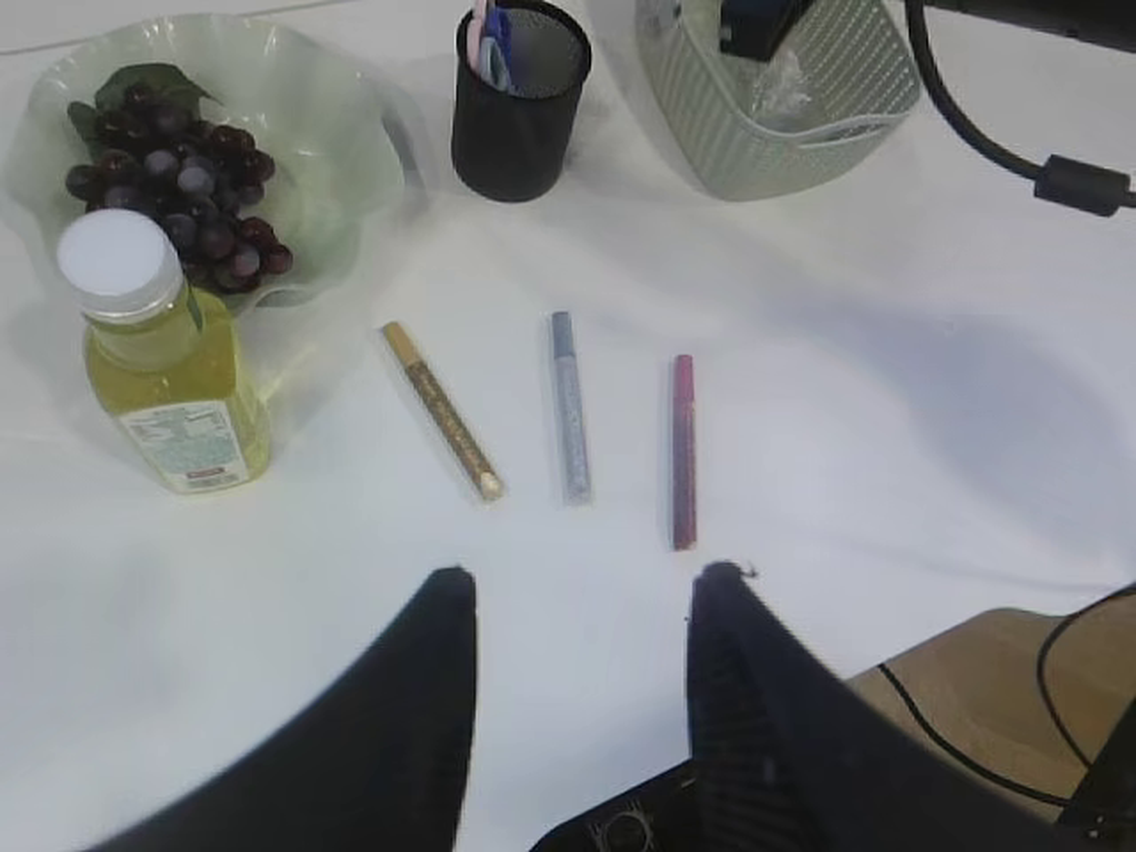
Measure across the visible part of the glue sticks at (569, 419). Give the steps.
True span ≈ 12.7 cm
Edge pixels: (558, 313), (579, 502)
Span in the image = √((579 − 558)² + (502 − 313)²) = 190 px
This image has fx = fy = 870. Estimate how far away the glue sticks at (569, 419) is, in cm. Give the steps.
Distance = focal length × true span ÷ span in the image = 870 × 12.7 ÷ 190 = 58.2 cm
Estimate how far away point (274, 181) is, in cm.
58.8
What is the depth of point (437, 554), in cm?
50.2
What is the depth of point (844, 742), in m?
0.077
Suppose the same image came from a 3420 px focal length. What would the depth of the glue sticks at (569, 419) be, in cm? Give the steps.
Distance = focal length × true span ÷ span in the image = 3420 × 12.7 ÷ 190 = 228.6 cm
